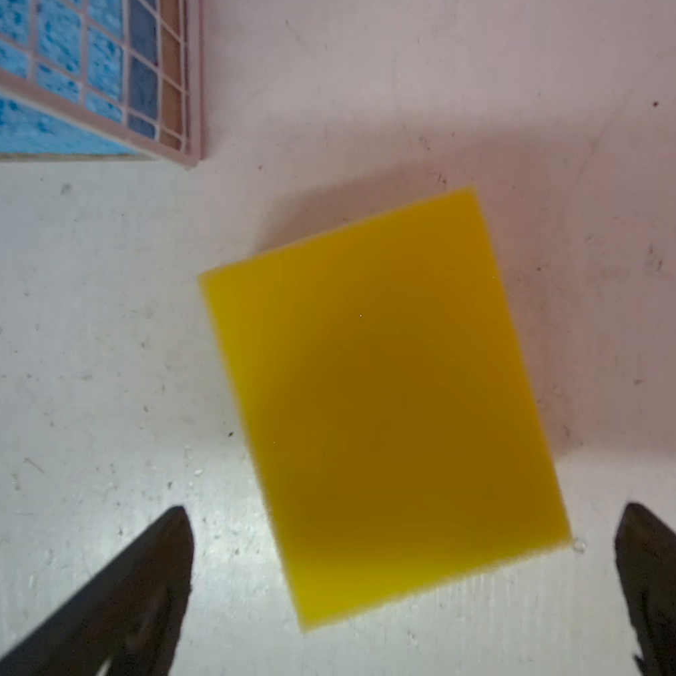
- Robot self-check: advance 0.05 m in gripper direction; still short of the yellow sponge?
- no
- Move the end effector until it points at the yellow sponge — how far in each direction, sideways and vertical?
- Relative to where the gripper currently aims, the yellow sponge lies 0.003 m left and 0.014 m up.
